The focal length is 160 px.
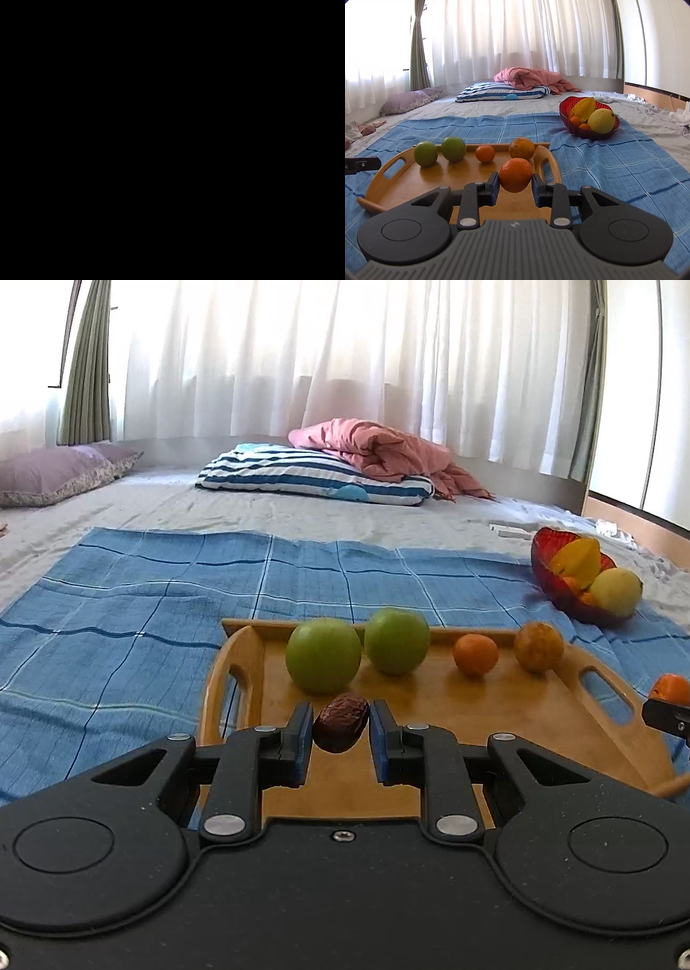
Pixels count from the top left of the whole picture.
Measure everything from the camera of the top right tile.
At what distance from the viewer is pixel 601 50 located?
1394mm

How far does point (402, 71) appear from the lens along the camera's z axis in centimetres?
131.3

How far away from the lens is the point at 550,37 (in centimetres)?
139.4

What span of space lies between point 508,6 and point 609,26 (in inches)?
45.37

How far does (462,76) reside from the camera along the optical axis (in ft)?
5.290

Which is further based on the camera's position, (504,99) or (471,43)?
(471,43)

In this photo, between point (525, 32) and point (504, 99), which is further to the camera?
point (525, 32)

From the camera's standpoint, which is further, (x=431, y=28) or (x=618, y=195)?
(x=431, y=28)

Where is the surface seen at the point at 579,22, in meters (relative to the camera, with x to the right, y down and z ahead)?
(0.681, -1.226, 1.291)

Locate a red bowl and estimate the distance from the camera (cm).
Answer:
(591, 132), 43.0 cm

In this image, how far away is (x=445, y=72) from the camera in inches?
62.97

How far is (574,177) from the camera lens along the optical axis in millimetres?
275

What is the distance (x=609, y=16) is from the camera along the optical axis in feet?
3.965

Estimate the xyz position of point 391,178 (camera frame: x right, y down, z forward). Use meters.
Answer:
(-0.268, 0.090, 0.263)

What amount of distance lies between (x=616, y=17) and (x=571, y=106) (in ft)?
5.539

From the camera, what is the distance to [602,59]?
4.694 feet

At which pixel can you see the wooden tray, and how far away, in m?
(409, 183), 0.271 m

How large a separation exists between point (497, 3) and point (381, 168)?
180.7cm

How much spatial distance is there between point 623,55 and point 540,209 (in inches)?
70.42
